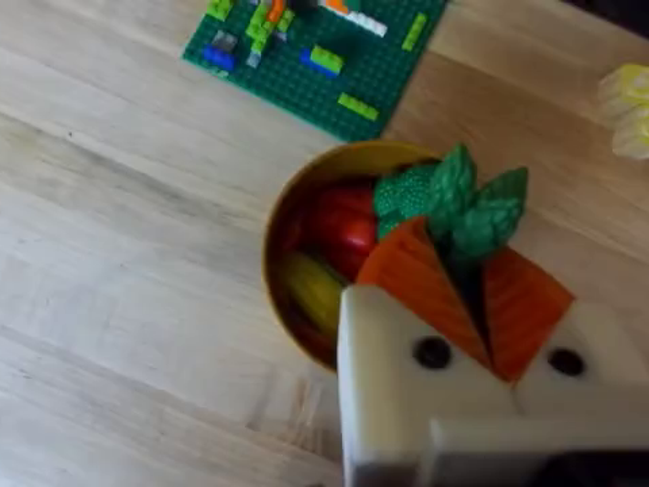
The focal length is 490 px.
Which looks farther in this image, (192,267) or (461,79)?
(461,79)

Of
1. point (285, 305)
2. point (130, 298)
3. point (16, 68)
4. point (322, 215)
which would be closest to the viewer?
point (285, 305)

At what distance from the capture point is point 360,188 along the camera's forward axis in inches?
13.49

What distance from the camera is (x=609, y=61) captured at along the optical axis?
0.453 meters

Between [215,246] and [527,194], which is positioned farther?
[527,194]

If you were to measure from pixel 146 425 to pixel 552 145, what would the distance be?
1.296 ft

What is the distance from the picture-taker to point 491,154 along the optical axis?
1.380ft

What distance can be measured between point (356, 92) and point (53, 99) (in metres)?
0.248

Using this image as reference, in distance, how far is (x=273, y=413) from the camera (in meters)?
0.356

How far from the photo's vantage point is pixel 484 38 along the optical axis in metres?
0.447

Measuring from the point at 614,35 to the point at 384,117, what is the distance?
0.240 m

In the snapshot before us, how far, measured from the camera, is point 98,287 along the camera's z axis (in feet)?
1.200

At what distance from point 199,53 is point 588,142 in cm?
34.4

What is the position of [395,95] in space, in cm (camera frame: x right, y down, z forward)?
(6.0, -12.6, 42.0)

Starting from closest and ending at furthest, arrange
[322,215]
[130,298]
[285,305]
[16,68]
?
[285,305]
[322,215]
[130,298]
[16,68]

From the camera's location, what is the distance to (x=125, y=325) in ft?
1.183

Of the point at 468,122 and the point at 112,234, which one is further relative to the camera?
the point at 468,122

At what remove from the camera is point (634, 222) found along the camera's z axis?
16.38 inches

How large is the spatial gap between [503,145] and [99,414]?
0.381 meters

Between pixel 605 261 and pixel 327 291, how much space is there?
248 millimetres

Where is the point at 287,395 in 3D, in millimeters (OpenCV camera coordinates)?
(-27, 111, 359)

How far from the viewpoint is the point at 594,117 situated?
0.437m

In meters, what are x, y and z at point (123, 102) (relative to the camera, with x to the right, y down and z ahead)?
(-0.165, -0.116, 0.405)
